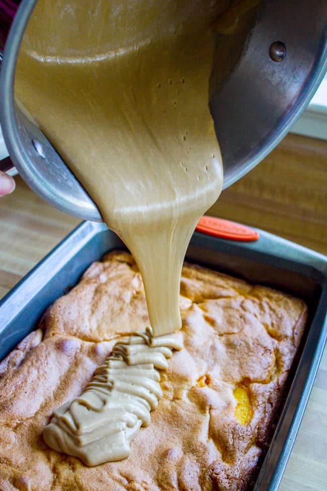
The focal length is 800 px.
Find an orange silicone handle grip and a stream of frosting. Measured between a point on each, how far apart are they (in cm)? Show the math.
Orange silicone handle grip: pixel (226, 229), depth ~ 84.5 cm
Stream of frosting: pixel (113, 401), depth ~ 70.3 cm
Offset in the image plane ~ 18.9 cm
Depth offset = 84.5 - 70.3 = 14.2 cm
Straight-line distance = sqrt(offset in the image plane**2 + depth offset**2) = sqrt(18.9**2 + 14.2**2) = 23.6 cm
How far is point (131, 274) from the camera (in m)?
0.84
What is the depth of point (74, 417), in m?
0.69
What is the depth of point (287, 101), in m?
0.67
